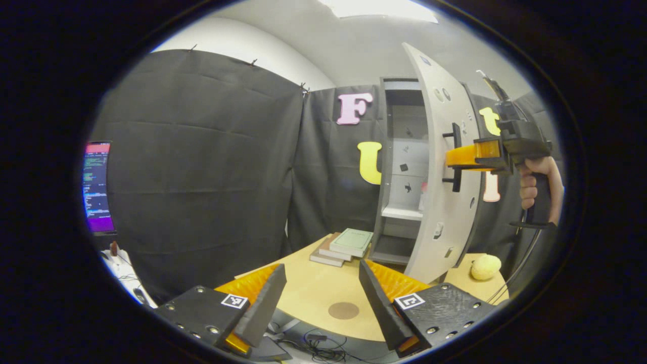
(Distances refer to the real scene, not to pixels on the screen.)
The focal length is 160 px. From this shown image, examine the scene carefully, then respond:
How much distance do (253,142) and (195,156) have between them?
414 mm

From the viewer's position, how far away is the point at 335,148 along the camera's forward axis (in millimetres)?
1139

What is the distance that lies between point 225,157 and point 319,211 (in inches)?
30.43

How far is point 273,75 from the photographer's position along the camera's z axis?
3.425 feet

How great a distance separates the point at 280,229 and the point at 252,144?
725 millimetres

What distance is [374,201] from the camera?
0.997m

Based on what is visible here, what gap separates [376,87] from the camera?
1027mm

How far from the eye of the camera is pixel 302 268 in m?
0.660

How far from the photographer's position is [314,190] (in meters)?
1.184

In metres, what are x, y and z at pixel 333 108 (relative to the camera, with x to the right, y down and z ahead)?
(0.094, -0.699, 1.172)

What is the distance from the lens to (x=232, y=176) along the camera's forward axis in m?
0.880

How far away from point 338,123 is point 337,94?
1.101 feet

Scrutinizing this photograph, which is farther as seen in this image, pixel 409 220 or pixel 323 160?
pixel 323 160

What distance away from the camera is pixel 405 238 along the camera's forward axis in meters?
0.730

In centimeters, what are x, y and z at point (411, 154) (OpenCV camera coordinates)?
(46.7, -17.6, 74.3)

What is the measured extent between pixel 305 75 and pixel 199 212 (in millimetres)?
2011

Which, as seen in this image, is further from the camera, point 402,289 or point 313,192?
point 313,192

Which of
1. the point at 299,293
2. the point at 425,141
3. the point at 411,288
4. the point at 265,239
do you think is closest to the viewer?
the point at 411,288

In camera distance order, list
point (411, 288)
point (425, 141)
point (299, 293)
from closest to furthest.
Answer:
point (411, 288) < point (299, 293) < point (425, 141)

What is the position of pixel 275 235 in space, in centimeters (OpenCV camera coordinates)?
(-35.0, 43.0, 111.4)

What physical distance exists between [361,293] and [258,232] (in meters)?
0.805

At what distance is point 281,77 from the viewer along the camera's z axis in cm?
111.0

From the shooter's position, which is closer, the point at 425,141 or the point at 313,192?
the point at 425,141
